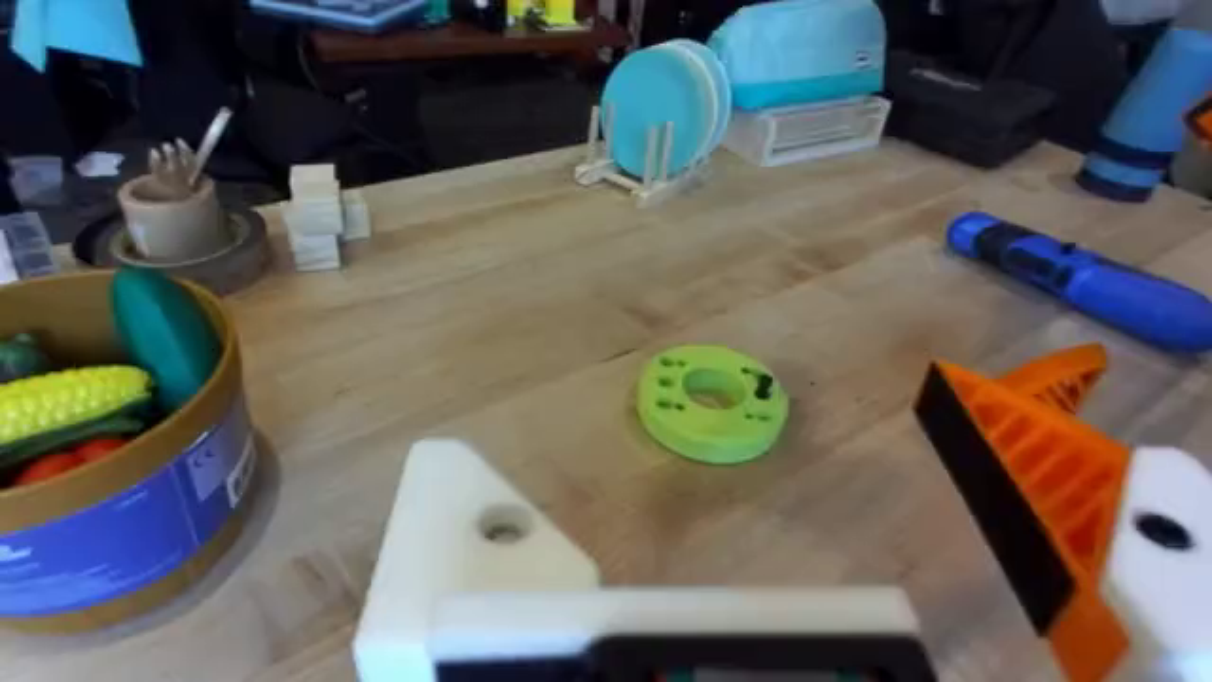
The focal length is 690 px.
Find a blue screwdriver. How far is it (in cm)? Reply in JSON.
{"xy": [1086, 281], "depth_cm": 53.7}
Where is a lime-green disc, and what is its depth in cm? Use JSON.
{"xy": [711, 402], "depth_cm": 42.9}
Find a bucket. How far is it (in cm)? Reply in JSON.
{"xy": [131, 512], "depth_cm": 25.5}
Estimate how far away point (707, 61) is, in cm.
63.2
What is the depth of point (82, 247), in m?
0.482
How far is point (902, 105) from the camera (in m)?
0.822
